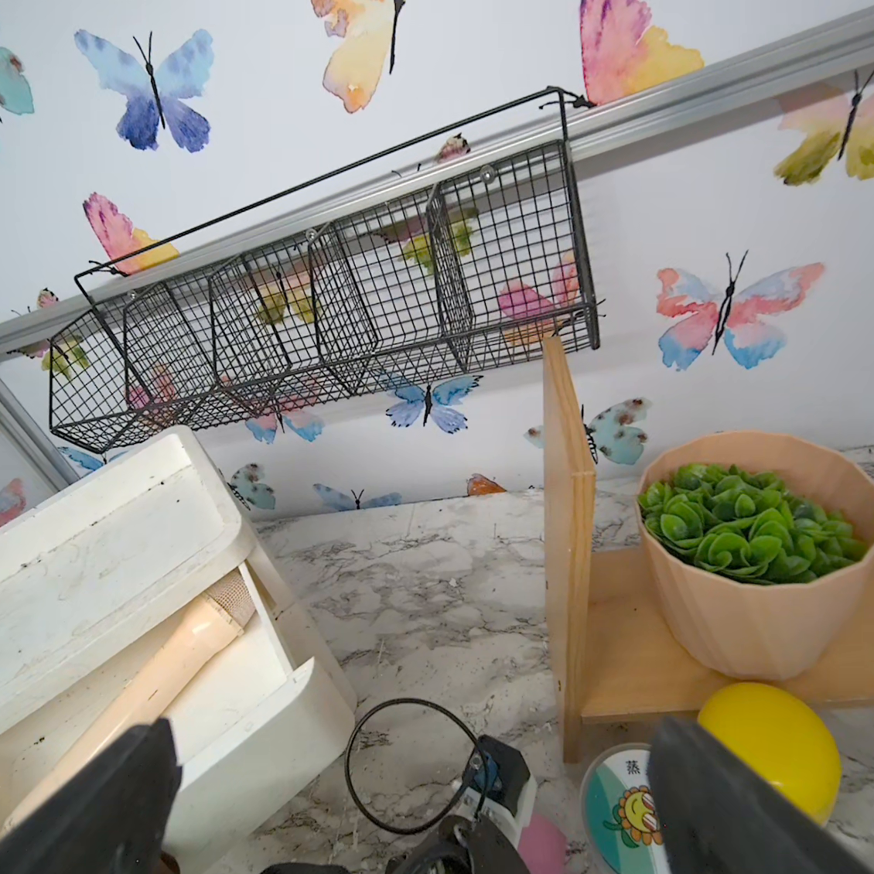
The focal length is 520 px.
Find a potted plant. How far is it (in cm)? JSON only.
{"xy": [762, 517], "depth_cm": 31.4}
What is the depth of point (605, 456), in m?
0.66
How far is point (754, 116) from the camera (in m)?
0.44
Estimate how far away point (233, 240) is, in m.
0.56
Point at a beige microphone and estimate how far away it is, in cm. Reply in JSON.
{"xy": [216, 616], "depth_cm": 41.5}
